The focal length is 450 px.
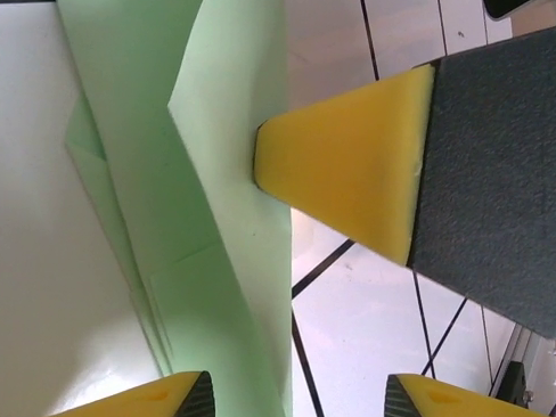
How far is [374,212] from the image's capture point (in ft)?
0.262

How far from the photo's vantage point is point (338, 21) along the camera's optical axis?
18.7 cm

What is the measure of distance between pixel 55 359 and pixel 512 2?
0.513 ft

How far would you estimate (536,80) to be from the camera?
7.2 cm

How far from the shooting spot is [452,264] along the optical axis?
0.253 feet

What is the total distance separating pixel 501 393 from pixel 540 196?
14.02 inches

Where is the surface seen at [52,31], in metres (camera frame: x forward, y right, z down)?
(0.099, -0.048, -0.038)

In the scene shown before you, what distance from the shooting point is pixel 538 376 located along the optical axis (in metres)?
0.482

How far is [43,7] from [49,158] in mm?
32

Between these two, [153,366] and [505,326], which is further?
[505,326]

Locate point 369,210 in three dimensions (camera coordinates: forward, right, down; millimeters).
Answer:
(81, 17, 0)

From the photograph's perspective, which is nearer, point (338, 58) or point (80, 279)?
point (80, 279)

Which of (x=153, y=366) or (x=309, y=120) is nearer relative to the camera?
(x=309, y=120)

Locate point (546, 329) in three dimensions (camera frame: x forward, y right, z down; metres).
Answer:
(0.076, 0.047, 0.021)

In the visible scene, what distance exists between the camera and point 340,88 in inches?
7.33

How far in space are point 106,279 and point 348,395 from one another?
0.399 ft

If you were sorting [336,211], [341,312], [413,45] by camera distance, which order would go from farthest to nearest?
[413,45]
[341,312]
[336,211]

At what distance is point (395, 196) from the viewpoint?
0.253ft

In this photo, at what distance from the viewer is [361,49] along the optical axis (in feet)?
0.660

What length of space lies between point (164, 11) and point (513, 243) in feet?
0.324

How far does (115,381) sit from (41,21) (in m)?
0.082

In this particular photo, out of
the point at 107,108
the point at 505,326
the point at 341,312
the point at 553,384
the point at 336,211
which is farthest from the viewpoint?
the point at 553,384

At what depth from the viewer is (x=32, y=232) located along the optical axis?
9.4cm
